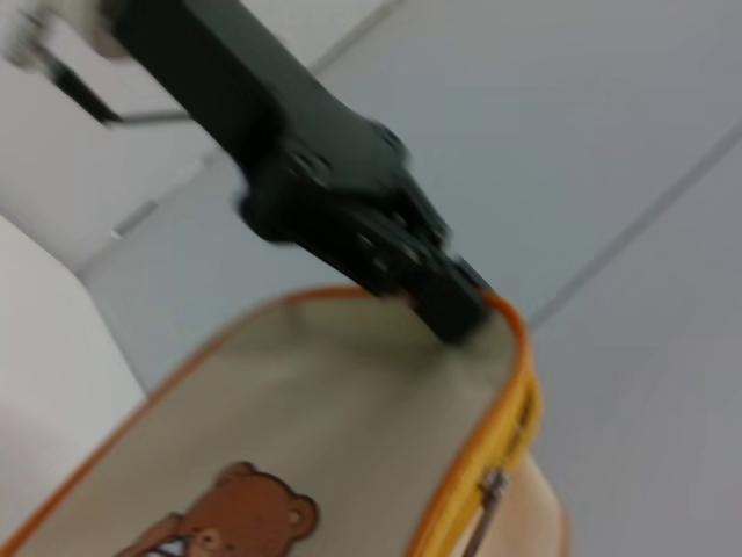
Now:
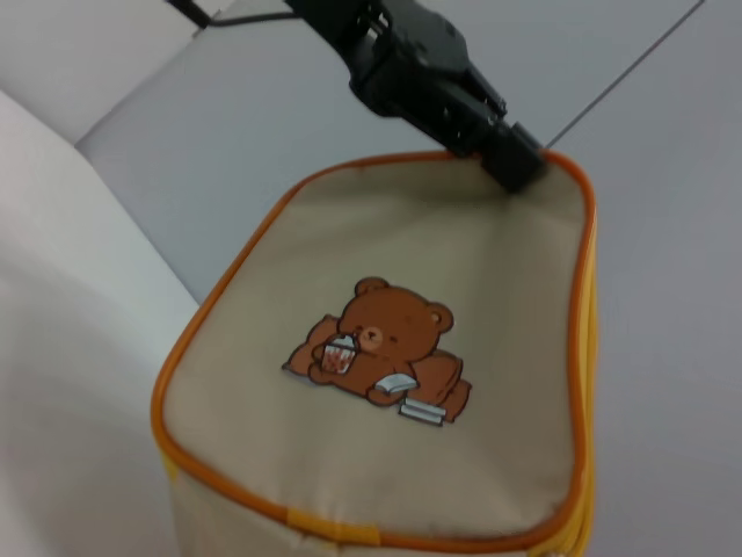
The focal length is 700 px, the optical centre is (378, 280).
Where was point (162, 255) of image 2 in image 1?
[144, 392]
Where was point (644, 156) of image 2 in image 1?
[675, 308]
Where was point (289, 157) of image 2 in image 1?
[288, 291]
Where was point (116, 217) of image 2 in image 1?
[99, 348]
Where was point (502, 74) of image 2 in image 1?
[518, 214]
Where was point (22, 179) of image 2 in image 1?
out of view
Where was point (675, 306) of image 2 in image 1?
[718, 490]
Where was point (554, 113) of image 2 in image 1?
[574, 257]
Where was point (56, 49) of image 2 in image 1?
[60, 174]
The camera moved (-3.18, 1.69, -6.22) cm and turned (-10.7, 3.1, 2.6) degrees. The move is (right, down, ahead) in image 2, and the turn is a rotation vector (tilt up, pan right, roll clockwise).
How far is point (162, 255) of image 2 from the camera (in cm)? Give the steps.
Same point in image 1: (144, 392)
Lens distortion: small
Without the rotation = (144, 392) rotated by (10.7, -3.1, -2.6) degrees = (107, 273)
Shift in x = 107 - 162 = -55 px
Pixels from centre = 107 - 378 = -271 px
Depth = (focal length · move right - pixels from centre · move ahead) / shift = (700 · (-3.18) - (-271) · (-6.22)) / (-55) = (-2226 - 1685.62) / (-55) = -3911.62 / (-55) = 71.1 cm
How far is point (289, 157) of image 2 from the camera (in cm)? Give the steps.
Same point in image 1: (288, 291)
Lens distortion: small
Without the rotation = (288, 291) rotated by (10.7, -3.1, -2.6) degrees = (245, 164)
Shift in x = 245 - 289 = -44 px
Pixels from centre = 245 - 378 = -133 px
Depth = (focal length · move right - pixels from centre · move ahead) / shift = (700 · (-3.18) - (-133) · (-6.22)) / (-44) = (-2226 - 827.26) / (-44) = -3053.26 / (-44) = 69.4 cm
